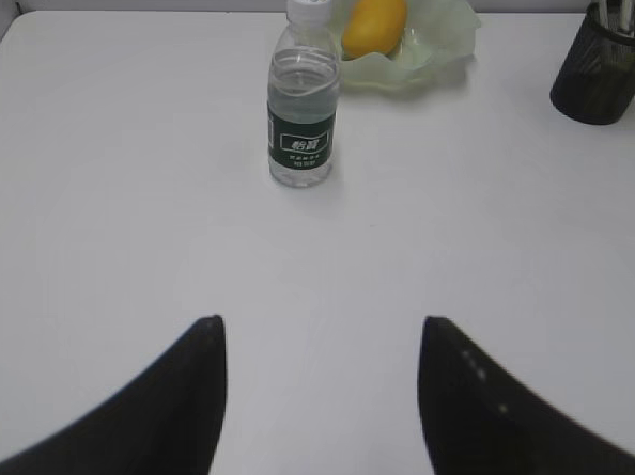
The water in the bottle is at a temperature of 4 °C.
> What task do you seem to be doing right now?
My gripper is empty over the table, perhaps about to pick something up, but the exact task isn't clear.
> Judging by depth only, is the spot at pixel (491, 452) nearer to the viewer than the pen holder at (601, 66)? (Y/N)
Y.
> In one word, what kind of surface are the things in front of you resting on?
Table
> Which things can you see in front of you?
I can see a clear bottle with a green label, a yellow-orange object on a pale green liner or dish, and a black container holding some items.
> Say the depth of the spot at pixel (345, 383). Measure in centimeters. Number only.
35.8
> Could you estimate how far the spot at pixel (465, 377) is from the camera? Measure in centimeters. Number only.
9.1
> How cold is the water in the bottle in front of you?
It is 4 °C.
